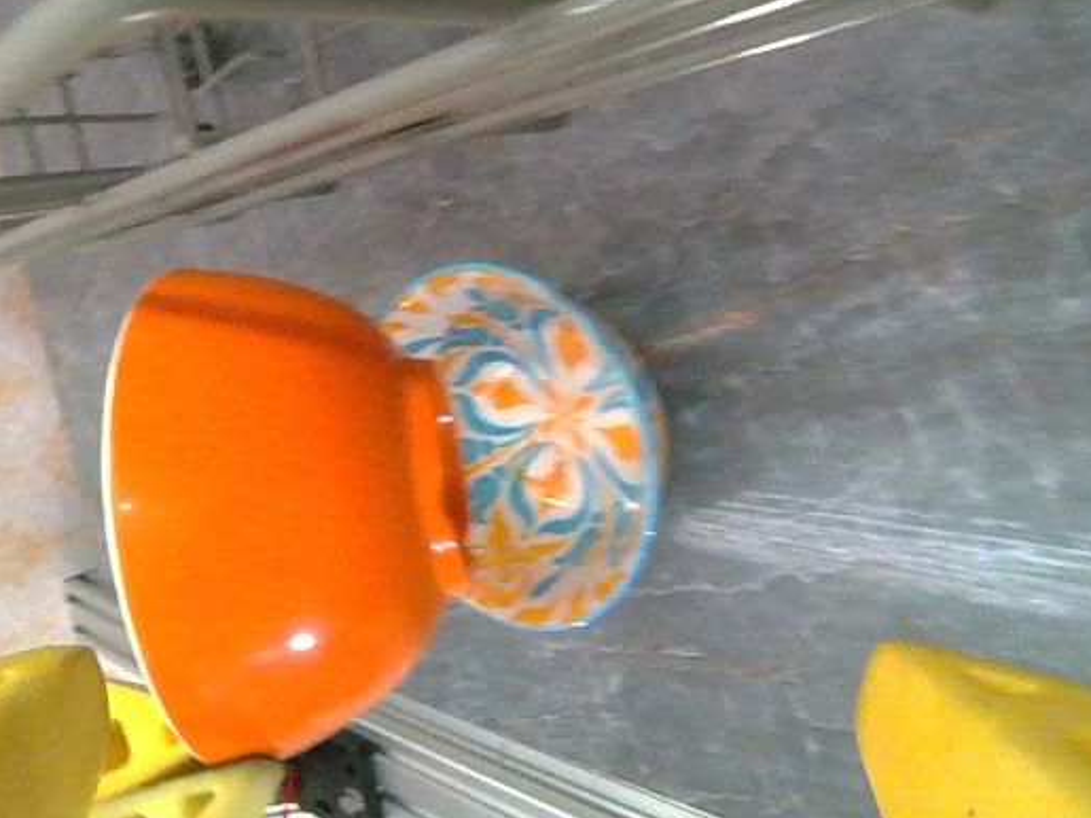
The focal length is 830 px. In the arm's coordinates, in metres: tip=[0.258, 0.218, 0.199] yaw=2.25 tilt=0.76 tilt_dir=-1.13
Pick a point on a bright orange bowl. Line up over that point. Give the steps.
Bright orange bowl: at (276, 507)
Going straight down, the gripper lands at: (944, 360)
Offset right in the image ≈ -0.066 m
Offset up in the image ≈ -0.006 m
Image right, in the arm's axes = (cos(yaw), sin(yaw)) = (cos(2.25), sin(2.25)) = (-0.628, 0.778)
Image up, in the arm's axes = (-sin(yaw), cos(yaw)) = (-0.778, -0.628)
Move = offset right × image right + offset up × image up = -0.066 × (-0.628, 0.778) + (-0.006) × (-0.778, -0.628) = (0.046, -0.048) m
Target = tip + move = (0.258, 0.218) + (0.046, -0.048) = (0.304, 0.170) m
Distance to move = √(0.046² + (-0.048)²) = 0.066 m
Already lined up (within 0.02 m)? 0.066 ≥ 0.02, so no
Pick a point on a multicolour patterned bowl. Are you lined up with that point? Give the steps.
Multicolour patterned bowl: at (551, 439)
Going straight down, the gripper lands at: (944, 360)
Offset right in the image ≈ -0.123 m
Offset up in the image ≈ -0.050 m
Image right, in the arm's axes = (cos(yaw), sin(yaw)) = (cos(2.25), sin(2.25)) = (-0.628, 0.778)
Image up, in the arm's axes = (-sin(yaw), cos(yaw)) = (-0.778, -0.628)
Move = offset right × image right + offset up × image up = -0.123 × (-0.628, 0.778) + (-0.050) × (-0.778, -0.628) = (0.116, -0.064) m
Target = tip + move = (0.258, 0.218) + (0.116, -0.064) = (0.374, 0.154) m
Distance to move = √(0.116² + (-0.064)²) = 0.132 m
Lined up (within 0.02 m)? 0.132 ≥ 0.02, so no
